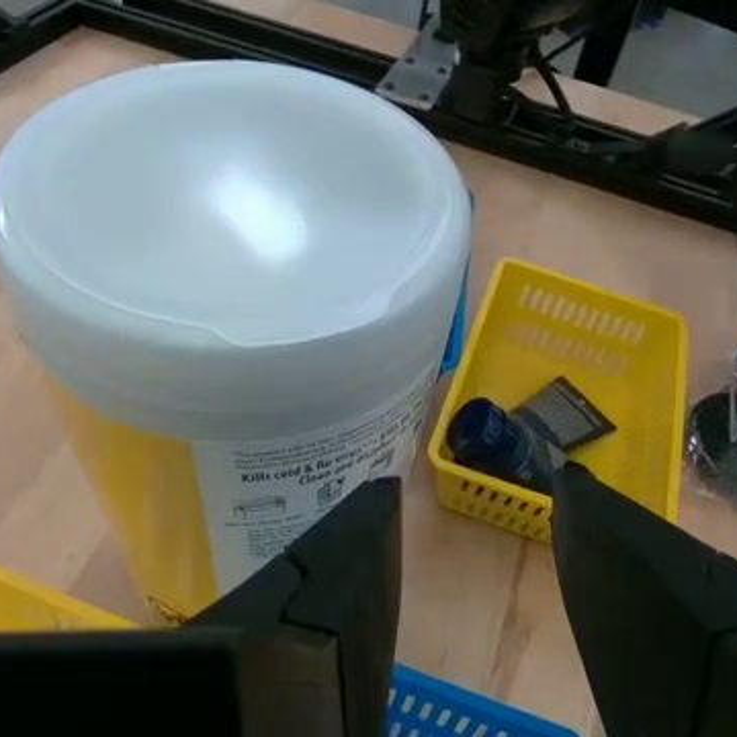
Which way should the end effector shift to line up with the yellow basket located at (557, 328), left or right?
Easy: right.
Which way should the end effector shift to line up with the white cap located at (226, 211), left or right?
Easy: left.
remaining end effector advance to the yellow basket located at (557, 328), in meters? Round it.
0.29 meters or so.
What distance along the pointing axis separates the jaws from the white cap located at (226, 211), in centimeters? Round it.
Looks like 5 centimeters.
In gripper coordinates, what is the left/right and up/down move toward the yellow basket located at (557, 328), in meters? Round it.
The gripper should go 0.08 meters to the right and 0.05 meters down.
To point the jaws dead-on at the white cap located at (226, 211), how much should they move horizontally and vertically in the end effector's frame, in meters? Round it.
The in-plane displacement from the gripper axis to the white cap located at (226, 211) amounts to 0.05 meters to the left and 0.04 meters up.
